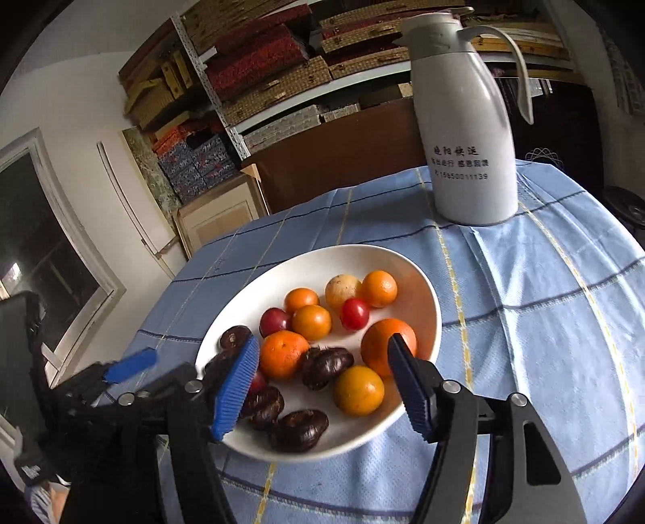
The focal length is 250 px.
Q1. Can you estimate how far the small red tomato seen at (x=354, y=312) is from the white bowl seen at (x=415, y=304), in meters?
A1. Just about 0.056 meters.

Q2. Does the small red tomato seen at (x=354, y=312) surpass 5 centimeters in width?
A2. no

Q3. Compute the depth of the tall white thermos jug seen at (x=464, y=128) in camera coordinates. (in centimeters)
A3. 22.2 centimeters, roughly.

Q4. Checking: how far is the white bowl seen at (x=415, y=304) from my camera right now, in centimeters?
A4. Depth: 21.5 centimeters.

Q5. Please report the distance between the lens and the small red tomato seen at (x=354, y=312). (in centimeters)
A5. I'd say 22.5 centimeters.

